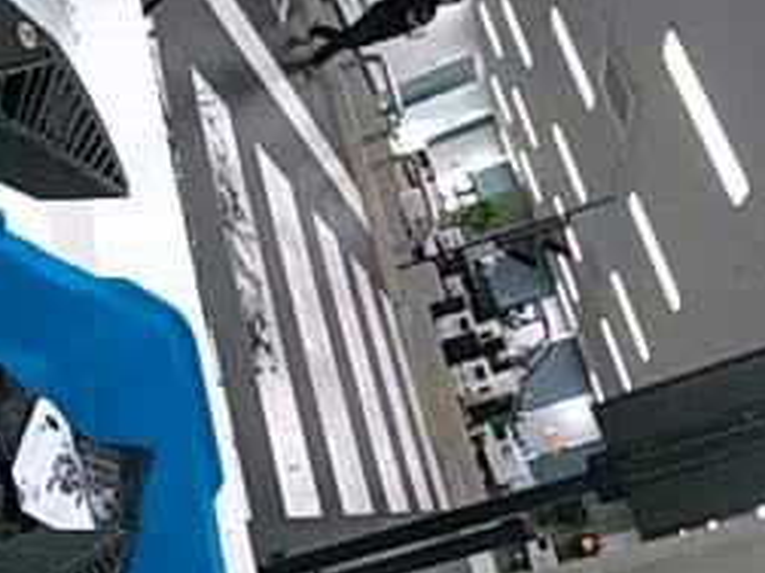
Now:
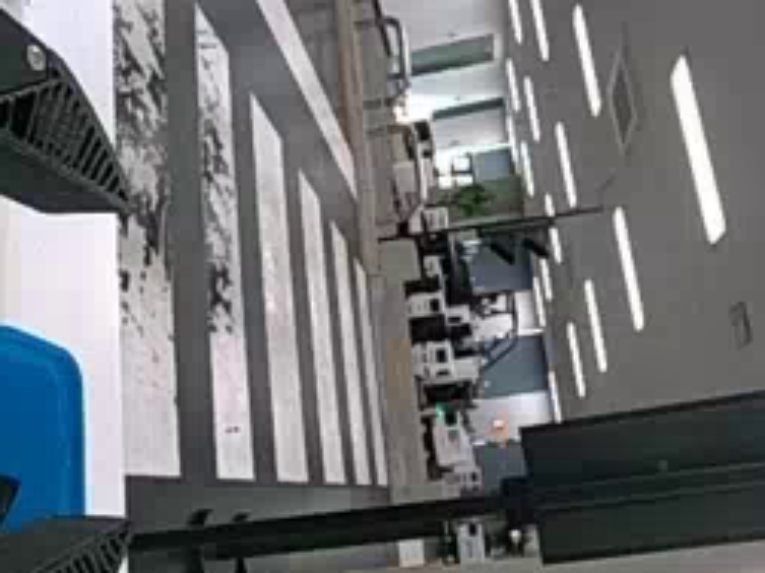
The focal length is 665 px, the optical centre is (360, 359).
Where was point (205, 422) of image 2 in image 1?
[266, 462]
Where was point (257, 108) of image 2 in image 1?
[263, 156]
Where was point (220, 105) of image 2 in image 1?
[229, 156]
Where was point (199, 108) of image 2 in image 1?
[211, 162]
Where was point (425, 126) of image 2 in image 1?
[423, 153]
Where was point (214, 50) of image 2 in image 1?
[215, 106]
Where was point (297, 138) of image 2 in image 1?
[305, 180]
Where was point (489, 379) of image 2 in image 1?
[530, 390]
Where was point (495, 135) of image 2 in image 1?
[492, 151]
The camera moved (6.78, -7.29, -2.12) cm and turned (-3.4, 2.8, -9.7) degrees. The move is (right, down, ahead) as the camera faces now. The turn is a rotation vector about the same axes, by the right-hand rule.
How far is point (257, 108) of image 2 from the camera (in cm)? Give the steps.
Match in image 1: (263, 156)
Lens distortion: small
Without the rotation = (263, 156) rotated by (3.4, -2.8, 9.7) degrees = (267, 94)
Parallax in y = 94 - 108 = -14 px
Pixels from centre = 94 - 359 = -265 px
Depth = (focal length · move down - pixels from centre · move ahead) / parallax = (665 · (-7.29) - (-265) · (-2.12)) / (-14) = (-4847.85 - 561.8) / (-14) = -5409.65 / (-14) = 386.4 cm
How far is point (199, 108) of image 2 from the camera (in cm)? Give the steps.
Match in image 1: (211, 162)
Lens distortion: small
Without the rotation = (211, 162) rotated by (3.4, -2.8, 9.7) degrees = (213, 90)
Parallax in y = 90 - 108 = -18 px
Pixels from centre = 90 - 359 = -269 px
Depth = (focal length · move down - pixels from centre · move ahead) / parallax = (665 · (-7.29) - (-269) · (-2.12)) / (-18) = (-4847.85 - 570.28) / (-18) = -5418.13 / (-18) = 301.0 cm
